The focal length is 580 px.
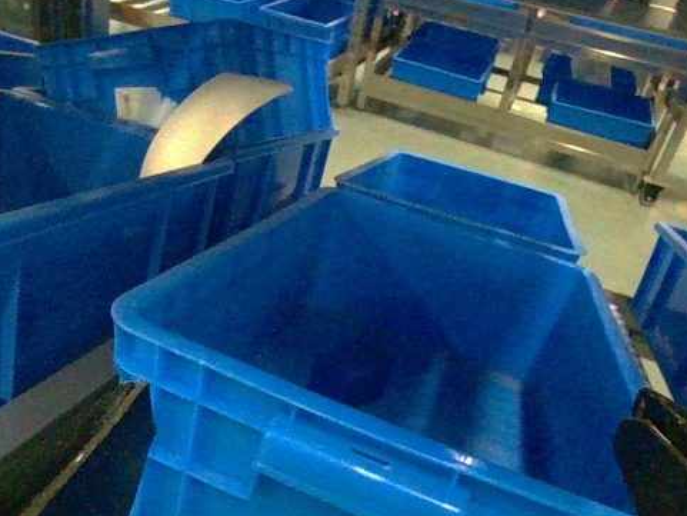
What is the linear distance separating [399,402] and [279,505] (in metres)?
0.303

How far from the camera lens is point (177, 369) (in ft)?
0.974

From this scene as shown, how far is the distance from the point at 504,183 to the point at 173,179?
0.653m

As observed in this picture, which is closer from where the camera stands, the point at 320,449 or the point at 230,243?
the point at 320,449

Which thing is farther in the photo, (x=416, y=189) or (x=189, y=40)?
(x=416, y=189)

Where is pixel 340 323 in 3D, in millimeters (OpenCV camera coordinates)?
(-4, 81, 710)

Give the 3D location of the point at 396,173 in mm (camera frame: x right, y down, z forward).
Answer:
(99, -159, 1082)

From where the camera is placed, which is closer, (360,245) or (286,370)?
(286,370)

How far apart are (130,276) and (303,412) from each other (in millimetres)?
336

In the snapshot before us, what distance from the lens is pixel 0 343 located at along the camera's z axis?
409mm

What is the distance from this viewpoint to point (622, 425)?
0.344 feet

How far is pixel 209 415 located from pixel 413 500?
11.3 centimetres

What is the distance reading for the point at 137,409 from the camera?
9.3 cm

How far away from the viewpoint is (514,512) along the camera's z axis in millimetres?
265

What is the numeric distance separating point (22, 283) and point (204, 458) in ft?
0.657

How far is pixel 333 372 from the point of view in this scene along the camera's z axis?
543 mm

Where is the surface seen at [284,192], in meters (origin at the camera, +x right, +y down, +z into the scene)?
(-0.100, -0.112, 0.974)

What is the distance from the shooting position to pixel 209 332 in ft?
1.440

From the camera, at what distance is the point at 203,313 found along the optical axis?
41.8 cm

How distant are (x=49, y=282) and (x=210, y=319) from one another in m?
0.126

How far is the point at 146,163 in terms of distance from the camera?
27.61 inches

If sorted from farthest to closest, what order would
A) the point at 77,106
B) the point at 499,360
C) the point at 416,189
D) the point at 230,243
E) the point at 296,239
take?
the point at 416,189 → the point at 77,106 → the point at 499,360 → the point at 296,239 → the point at 230,243

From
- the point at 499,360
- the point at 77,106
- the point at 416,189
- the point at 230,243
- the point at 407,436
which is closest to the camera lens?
the point at 407,436
